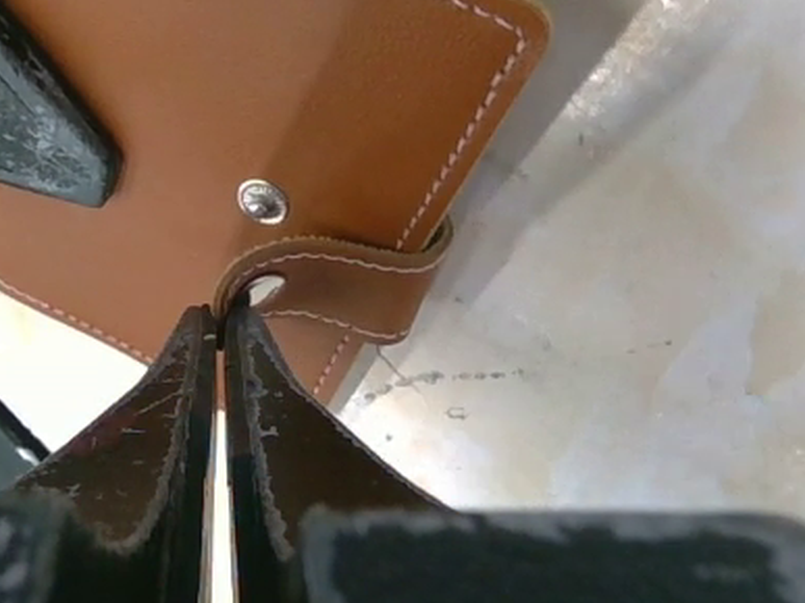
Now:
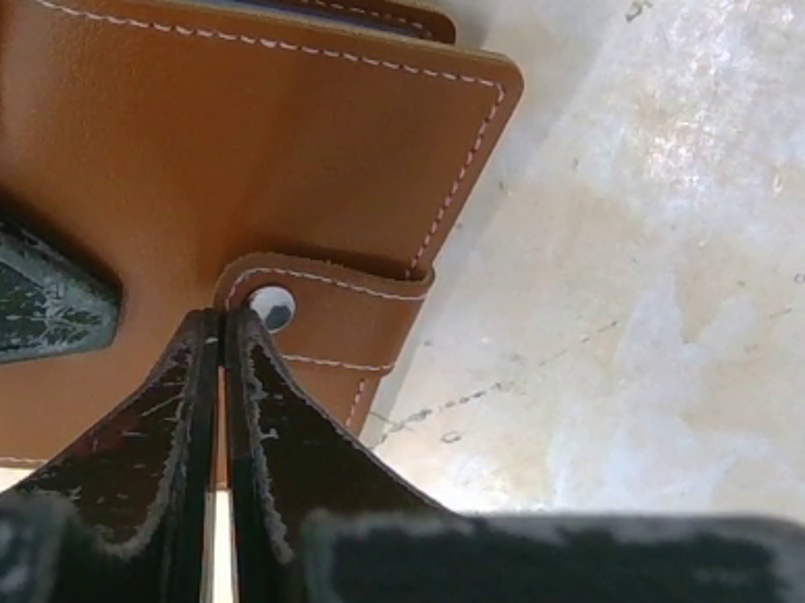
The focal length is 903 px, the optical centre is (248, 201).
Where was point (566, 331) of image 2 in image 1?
[611, 334]
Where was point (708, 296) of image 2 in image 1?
[791, 345]
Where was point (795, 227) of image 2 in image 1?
out of view
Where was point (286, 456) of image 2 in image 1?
on the gripper
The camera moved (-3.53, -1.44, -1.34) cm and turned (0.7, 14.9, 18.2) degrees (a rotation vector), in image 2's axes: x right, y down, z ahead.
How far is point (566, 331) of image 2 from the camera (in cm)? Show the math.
Same point in image 1: (611, 334)
Lens distortion: small
Without the rotation = (611, 334) rotated by (-0.7, -14.9, -18.2) degrees = (385, 259)
Shift in x = 385 - 566 = -181 px
Pixels from centre = 385 - 248 = 137 px
Depth = (focal length * move right - pixels from centre * move ahead) / shift = (903 * (-3.53) - 137 * (-1.34)) / (-181) = (-3187.59 - (-183.58)) / (-181) = -3004.01 / (-181) = 16.6 cm
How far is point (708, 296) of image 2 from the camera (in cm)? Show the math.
Same point in image 1: (791, 345)
Lens distortion: small
Without the rotation = (791, 345) rotated by (-0.7, -14.9, -18.2) degrees = (529, 217)
Shift in x = 529 - 708 = -179 px
Pixels from centre = 529 - 248 = 281 px
Depth = (focal length * move right - pixels from centre * move ahead) / shift = (903 * (-3.53) - 281 * (-1.34)) / (-179) = (-3187.59 - (-376.54)) / (-179) = -2811.05 / (-179) = 15.7 cm
